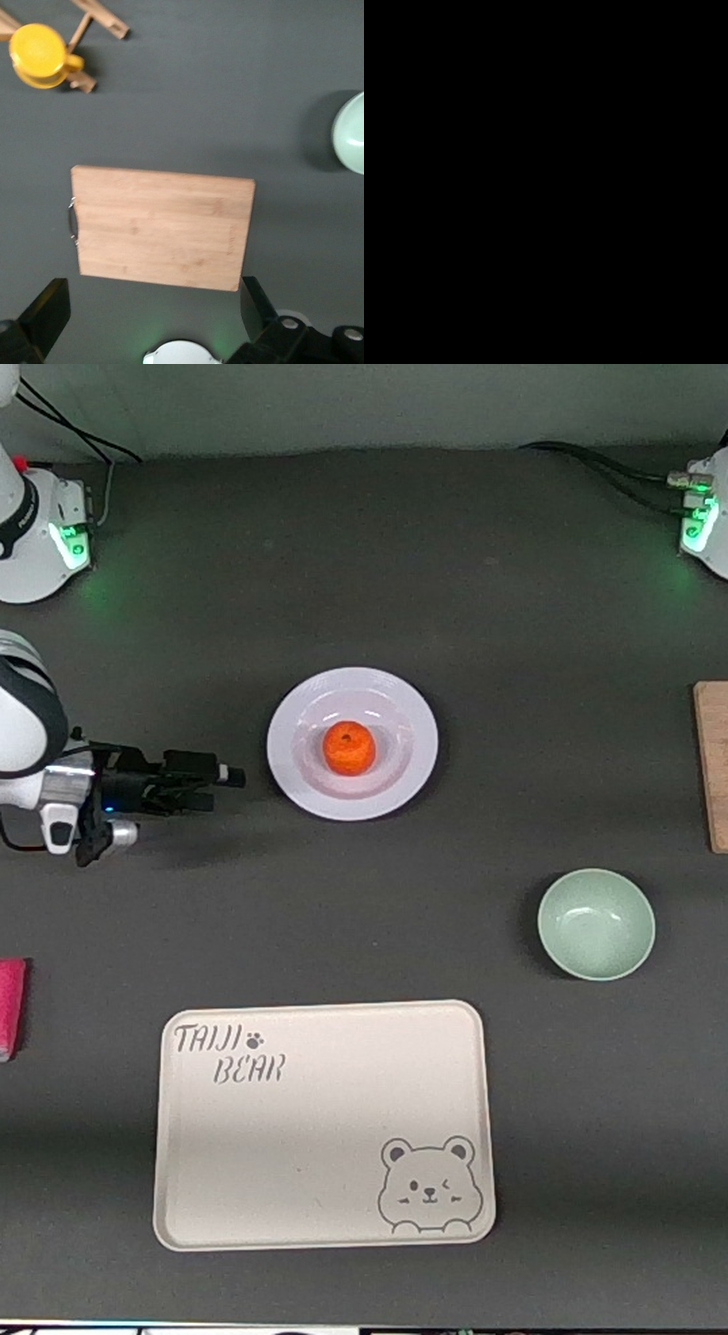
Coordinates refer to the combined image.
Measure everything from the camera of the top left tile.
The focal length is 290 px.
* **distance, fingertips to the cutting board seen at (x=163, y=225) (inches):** 16
